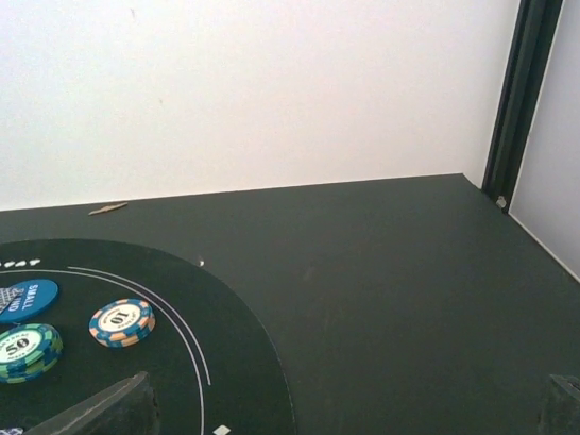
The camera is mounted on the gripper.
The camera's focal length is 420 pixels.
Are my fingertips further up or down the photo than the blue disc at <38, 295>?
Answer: Down.
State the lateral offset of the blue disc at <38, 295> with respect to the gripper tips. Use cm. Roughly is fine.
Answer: 24cm to the left.
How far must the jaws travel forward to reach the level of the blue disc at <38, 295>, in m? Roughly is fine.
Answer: 0.20m.
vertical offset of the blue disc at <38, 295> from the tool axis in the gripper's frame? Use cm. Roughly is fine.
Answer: 10cm down.
